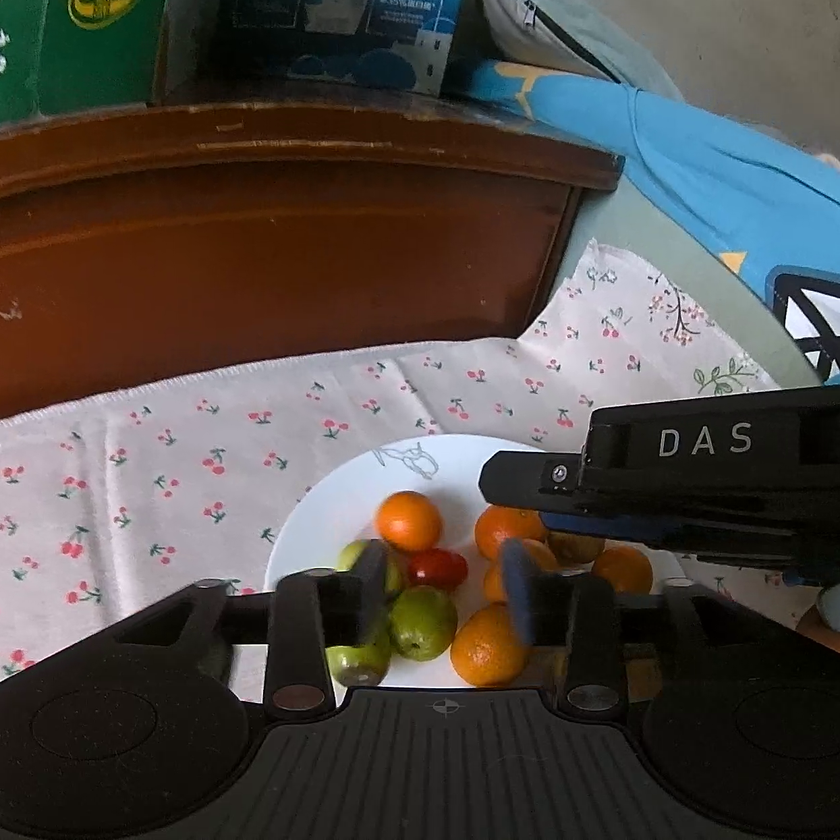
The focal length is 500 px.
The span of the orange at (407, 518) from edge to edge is 3 cm.
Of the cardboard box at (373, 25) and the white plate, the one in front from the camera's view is the white plate.
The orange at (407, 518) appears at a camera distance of 21 cm.
